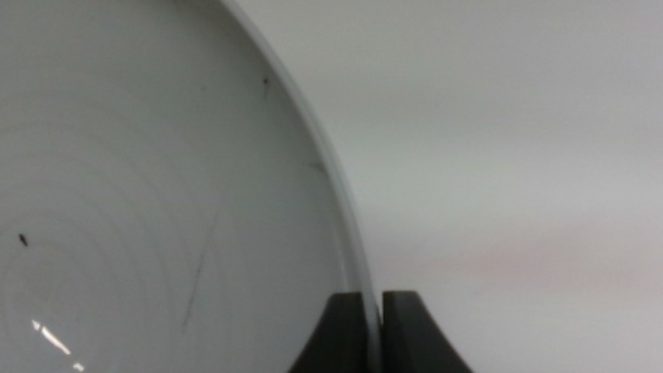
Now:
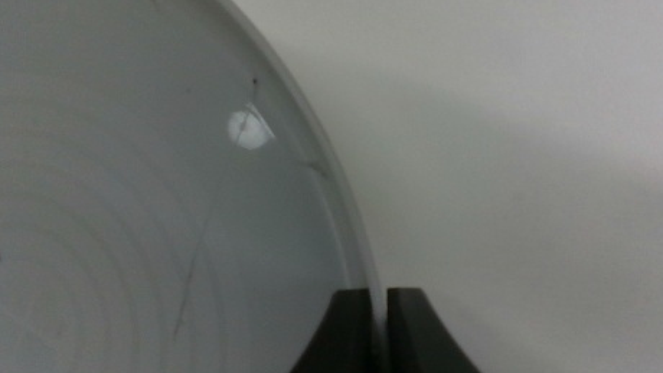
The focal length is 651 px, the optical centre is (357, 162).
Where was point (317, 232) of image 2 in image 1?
moved
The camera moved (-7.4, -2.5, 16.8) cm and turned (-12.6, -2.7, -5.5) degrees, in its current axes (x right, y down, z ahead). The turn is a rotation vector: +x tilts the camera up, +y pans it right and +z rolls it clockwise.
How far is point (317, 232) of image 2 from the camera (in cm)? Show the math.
In image 1: it moved, so can't triangulate
Depth ≈ 13.1 cm
